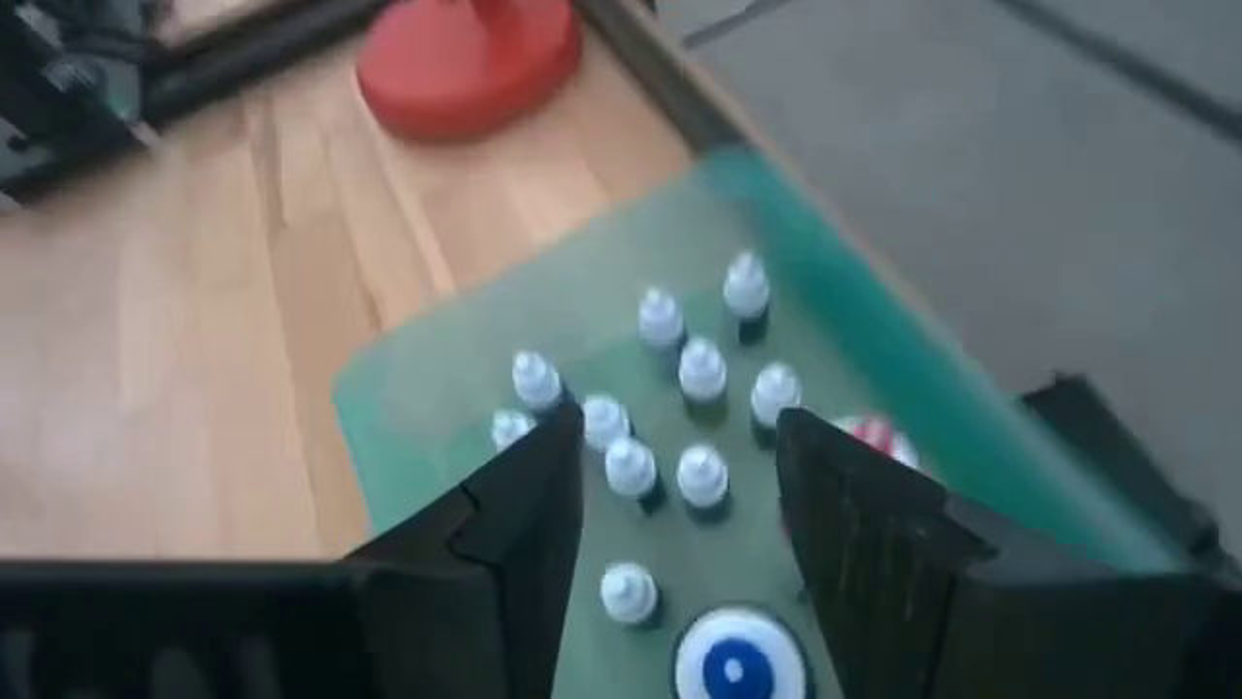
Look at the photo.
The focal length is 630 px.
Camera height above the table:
0.246m.
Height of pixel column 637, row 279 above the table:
0.029m.
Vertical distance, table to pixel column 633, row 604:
0.039m.
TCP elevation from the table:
0.142m.
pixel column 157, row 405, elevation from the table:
0.000m.
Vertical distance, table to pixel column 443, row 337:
0.055m.
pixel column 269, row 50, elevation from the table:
0.015m.
